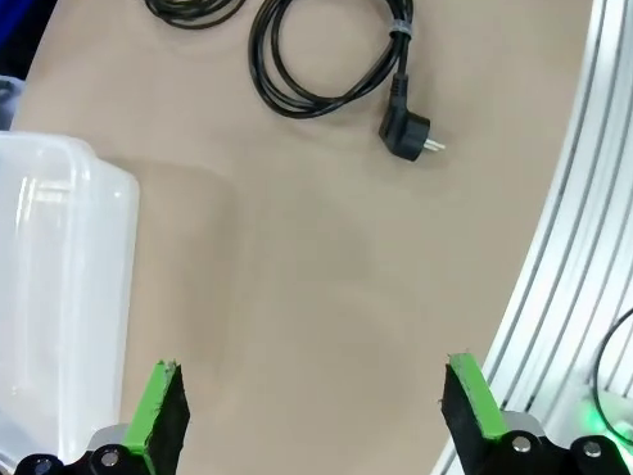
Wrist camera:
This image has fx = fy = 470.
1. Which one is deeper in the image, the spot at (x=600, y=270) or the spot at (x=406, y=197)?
The spot at (x=600, y=270)
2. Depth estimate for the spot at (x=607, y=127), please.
47.1 centimeters
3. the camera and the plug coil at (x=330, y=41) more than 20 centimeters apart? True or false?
True
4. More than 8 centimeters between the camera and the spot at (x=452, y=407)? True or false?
True
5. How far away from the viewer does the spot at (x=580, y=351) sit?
48.0 centimeters
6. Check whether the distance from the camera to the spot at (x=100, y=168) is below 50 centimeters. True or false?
True
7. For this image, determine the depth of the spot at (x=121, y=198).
39.9 centimeters
